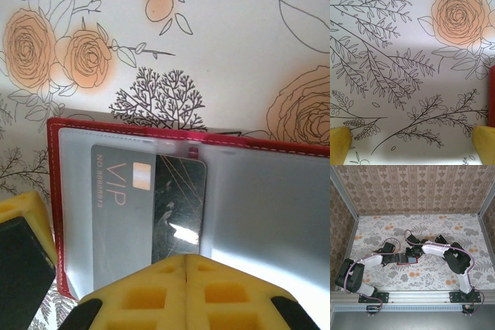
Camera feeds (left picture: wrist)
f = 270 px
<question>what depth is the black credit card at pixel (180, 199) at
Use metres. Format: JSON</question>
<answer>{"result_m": 0.111}</answer>
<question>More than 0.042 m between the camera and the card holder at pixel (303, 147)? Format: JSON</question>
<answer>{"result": true}</answer>
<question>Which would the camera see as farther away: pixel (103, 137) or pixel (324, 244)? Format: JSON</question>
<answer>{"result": "pixel (103, 137)"}</answer>
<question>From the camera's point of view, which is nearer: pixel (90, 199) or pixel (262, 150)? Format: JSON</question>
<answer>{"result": "pixel (262, 150)"}</answer>
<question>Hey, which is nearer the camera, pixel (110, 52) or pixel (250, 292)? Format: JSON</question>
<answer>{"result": "pixel (250, 292)"}</answer>
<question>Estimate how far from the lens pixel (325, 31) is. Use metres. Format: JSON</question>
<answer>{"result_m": 0.081}</answer>
